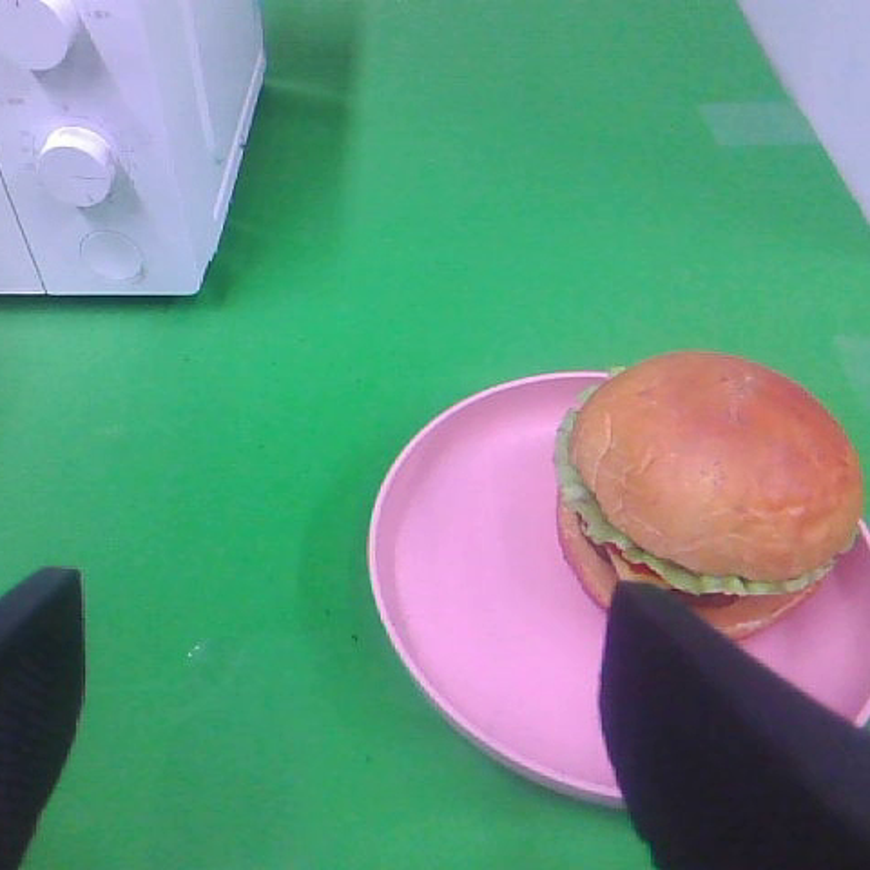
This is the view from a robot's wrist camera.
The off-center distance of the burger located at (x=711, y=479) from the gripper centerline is 13.1 cm right.
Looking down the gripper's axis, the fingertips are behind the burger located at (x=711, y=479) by 18.8 cm.
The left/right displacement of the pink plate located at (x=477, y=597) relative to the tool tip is 5.9 cm right.
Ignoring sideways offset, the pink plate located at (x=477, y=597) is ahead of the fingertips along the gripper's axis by 23.7 cm.
